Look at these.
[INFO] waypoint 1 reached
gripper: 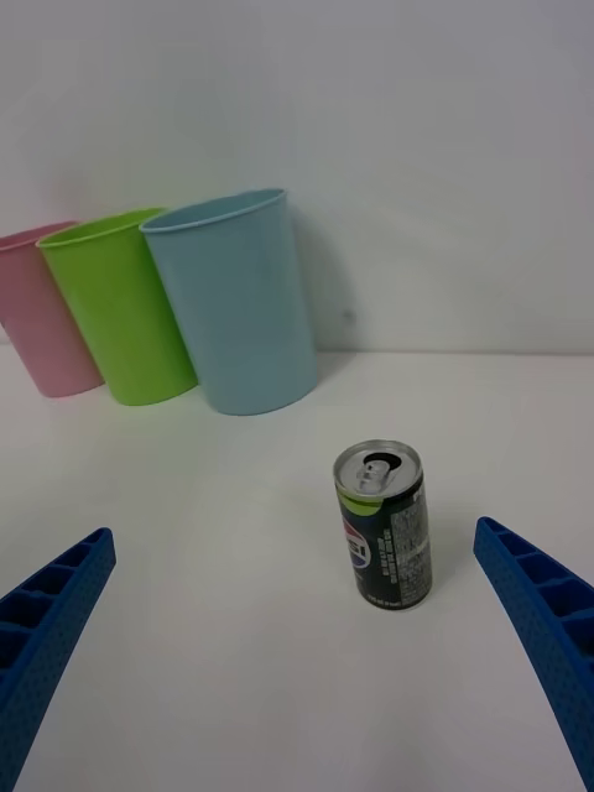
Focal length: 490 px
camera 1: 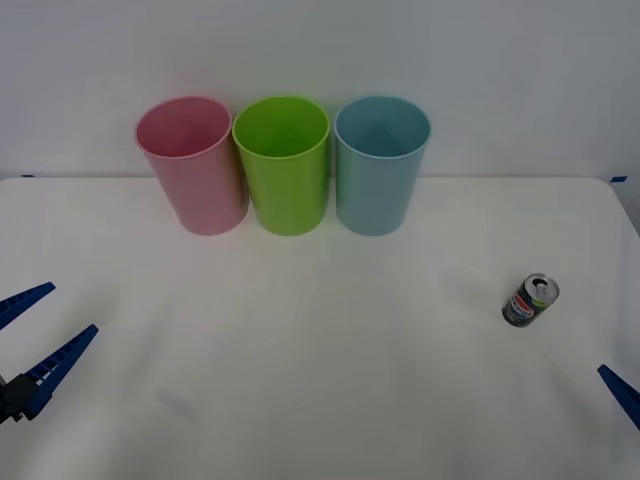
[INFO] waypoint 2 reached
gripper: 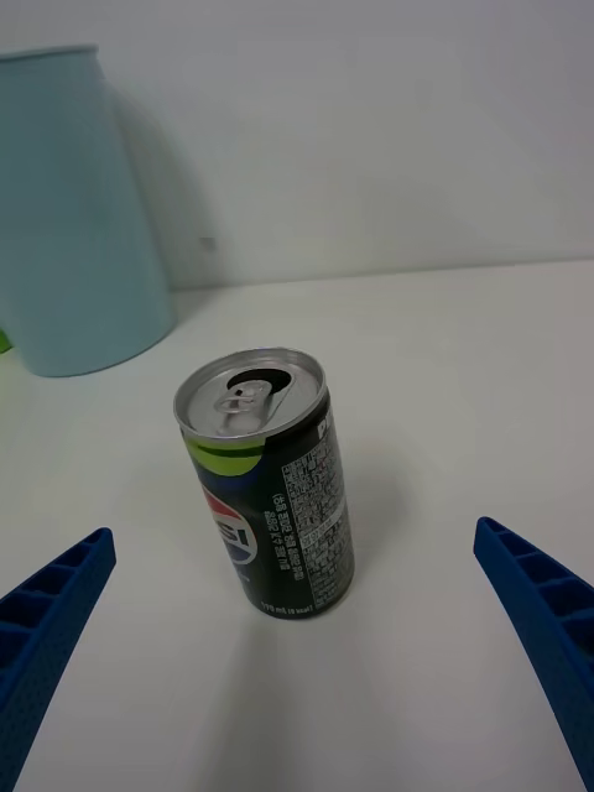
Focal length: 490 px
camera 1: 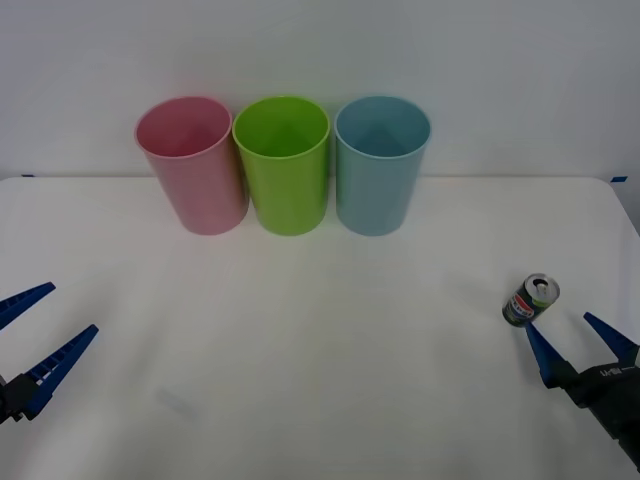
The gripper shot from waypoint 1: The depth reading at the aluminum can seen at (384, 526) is 0.28 m.
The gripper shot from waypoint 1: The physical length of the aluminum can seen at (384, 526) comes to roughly 0.11 m.
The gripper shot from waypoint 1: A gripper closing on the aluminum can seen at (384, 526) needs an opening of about 0.05 m.
